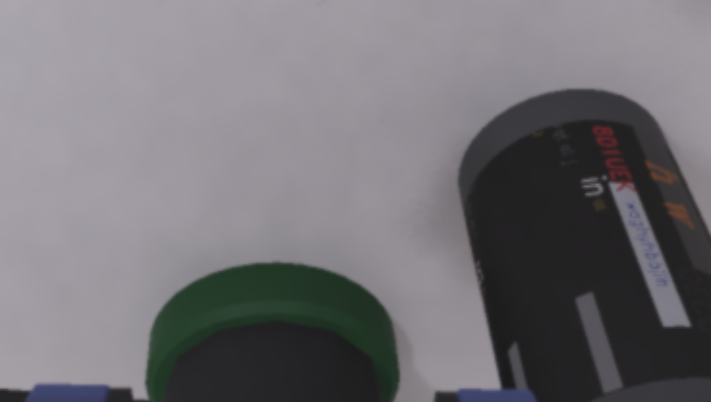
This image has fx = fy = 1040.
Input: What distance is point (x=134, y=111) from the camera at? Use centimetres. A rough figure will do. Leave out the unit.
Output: 31
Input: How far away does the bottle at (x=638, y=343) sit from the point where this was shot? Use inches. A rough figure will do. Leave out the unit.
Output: 10
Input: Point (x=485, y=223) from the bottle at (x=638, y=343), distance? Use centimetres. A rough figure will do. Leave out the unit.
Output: 7
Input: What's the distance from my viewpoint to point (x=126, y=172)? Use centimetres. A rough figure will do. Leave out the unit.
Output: 32
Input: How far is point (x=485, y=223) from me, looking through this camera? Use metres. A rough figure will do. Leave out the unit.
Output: 0.30
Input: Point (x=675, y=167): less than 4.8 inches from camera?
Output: No.
